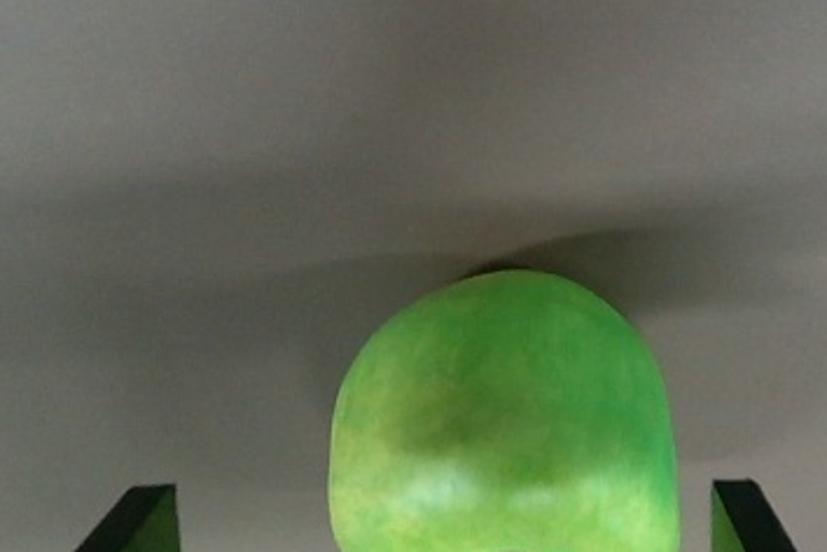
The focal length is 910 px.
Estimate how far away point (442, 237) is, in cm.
22.4
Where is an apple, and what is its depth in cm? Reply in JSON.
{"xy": [503, 452], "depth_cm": 17.6}
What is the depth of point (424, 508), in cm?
17.8
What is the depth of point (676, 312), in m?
0.233
